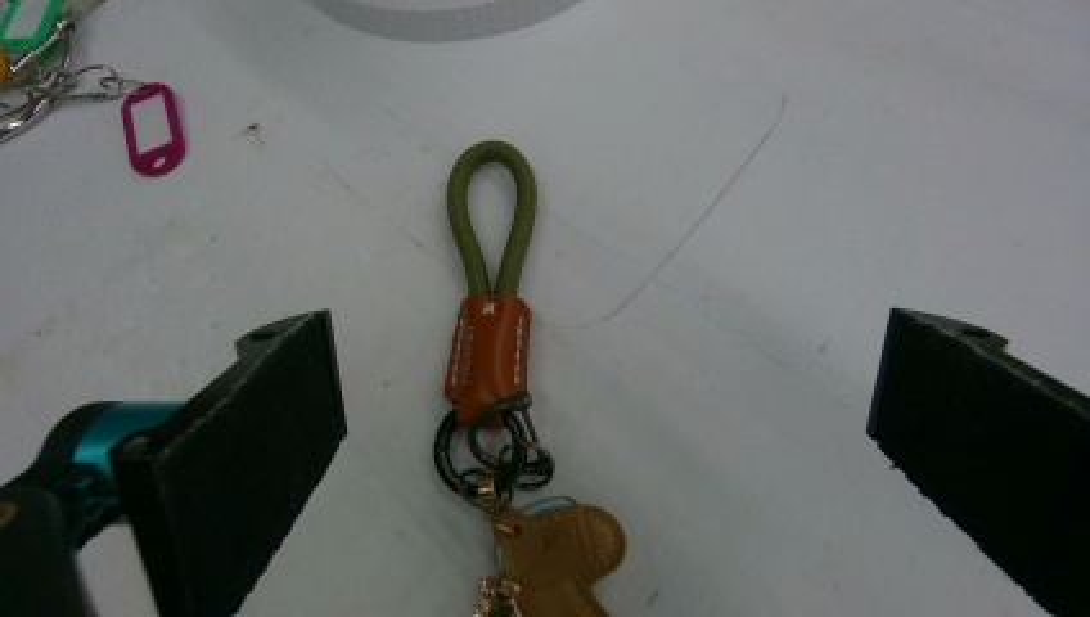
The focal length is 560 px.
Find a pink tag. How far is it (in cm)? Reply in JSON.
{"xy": [150, 109], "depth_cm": 23.1}
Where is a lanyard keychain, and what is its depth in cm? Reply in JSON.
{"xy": [559, 536], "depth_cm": 14.6}
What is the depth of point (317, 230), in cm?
20.1
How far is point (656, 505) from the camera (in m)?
0.153
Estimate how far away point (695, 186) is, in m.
0.196
